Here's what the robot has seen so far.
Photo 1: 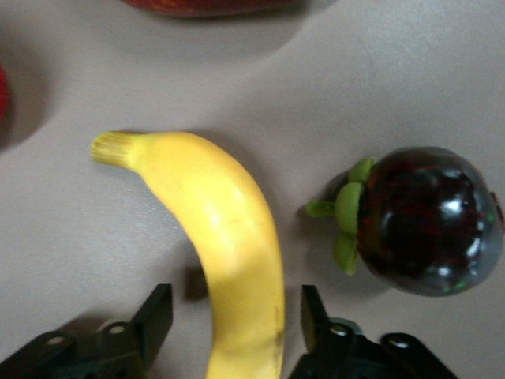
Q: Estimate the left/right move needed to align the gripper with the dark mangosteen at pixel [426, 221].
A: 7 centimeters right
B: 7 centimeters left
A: A
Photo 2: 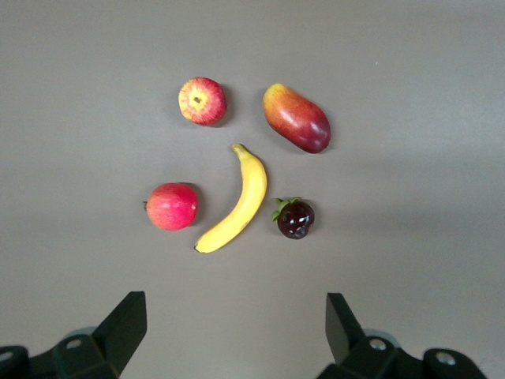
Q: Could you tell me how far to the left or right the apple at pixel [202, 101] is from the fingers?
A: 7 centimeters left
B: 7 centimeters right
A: A
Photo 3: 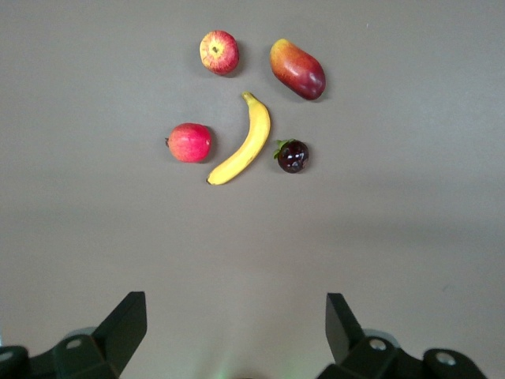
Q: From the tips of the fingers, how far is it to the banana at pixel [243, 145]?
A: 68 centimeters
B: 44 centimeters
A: B
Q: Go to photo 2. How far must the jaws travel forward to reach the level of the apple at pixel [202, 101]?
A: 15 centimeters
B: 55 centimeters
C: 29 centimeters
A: C
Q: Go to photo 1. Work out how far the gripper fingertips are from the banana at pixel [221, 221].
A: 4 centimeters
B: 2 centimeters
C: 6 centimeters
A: C
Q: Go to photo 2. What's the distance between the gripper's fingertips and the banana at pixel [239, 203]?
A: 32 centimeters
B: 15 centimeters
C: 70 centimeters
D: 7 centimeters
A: A
